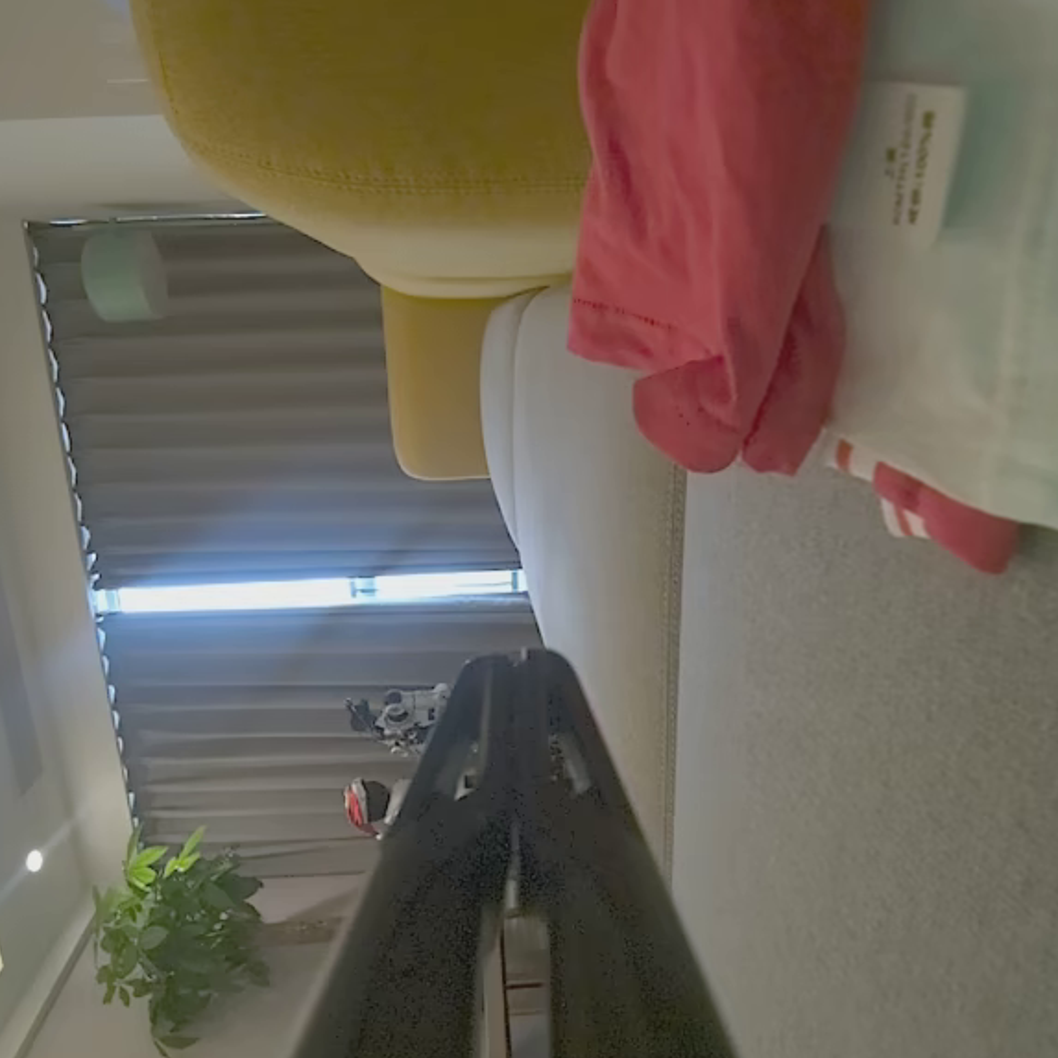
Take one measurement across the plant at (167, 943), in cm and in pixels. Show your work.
Actual span ≈ 71.3 cm
Opposite edges: (106, 1001), (242, 874)
Apparent span = √((242 - 106)² + (1001 - 874)²) = 186 px
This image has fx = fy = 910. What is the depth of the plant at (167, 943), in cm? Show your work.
Distance = focal length · actual span / apparent span = 910 · 71.3 / 186 = 348.8 cm
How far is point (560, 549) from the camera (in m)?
1.000
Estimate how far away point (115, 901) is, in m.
3.569
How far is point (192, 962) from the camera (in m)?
3.487
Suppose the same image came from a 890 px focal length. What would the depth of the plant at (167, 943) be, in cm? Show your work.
Distance = focal length · actual span / apparent span = 890 · 71.3 / 186 = 341.2 cm
